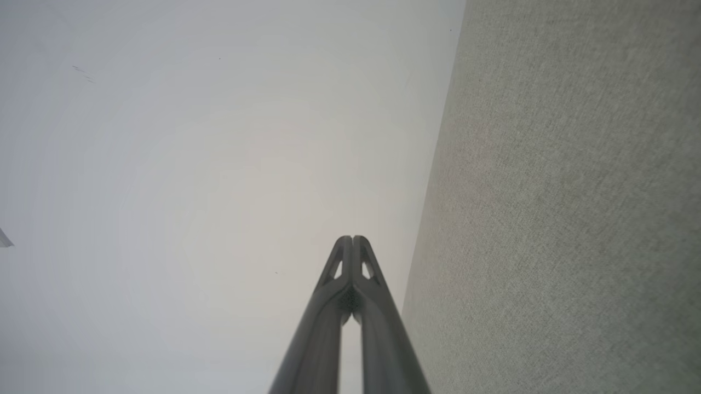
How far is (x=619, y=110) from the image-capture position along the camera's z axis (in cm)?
11.5

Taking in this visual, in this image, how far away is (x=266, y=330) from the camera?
67.4 centimetres

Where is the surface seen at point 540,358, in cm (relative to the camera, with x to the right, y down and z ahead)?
(12.0, 10.2, 16.4)

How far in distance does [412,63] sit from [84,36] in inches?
21.80

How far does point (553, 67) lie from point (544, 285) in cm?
13.0

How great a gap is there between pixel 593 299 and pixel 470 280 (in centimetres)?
12.2

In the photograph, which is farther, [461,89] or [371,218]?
[371,218]

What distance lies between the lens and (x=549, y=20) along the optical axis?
155 mm

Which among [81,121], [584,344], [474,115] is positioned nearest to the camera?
[584,344]

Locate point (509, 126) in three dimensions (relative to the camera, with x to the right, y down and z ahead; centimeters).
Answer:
(11.7, -5.1, 19.5)

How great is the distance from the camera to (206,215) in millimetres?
546

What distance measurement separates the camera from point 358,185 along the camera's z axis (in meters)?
0.556

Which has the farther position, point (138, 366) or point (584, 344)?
point (138, 366)

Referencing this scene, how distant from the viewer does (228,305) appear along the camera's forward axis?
0.627 m

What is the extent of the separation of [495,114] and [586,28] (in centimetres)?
8.4

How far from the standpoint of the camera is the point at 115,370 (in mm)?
667

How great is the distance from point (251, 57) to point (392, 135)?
287mm

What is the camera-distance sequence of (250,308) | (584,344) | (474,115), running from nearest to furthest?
(584,344) < (474,115) < (250,308)

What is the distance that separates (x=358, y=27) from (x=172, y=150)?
15.86 inches

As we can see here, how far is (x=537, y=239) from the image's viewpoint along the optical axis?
0.543ft

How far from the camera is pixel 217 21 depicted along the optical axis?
431 mm

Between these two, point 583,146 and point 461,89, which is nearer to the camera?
point 583,146

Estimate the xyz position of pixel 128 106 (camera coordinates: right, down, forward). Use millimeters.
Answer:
(-389, -159, 463)
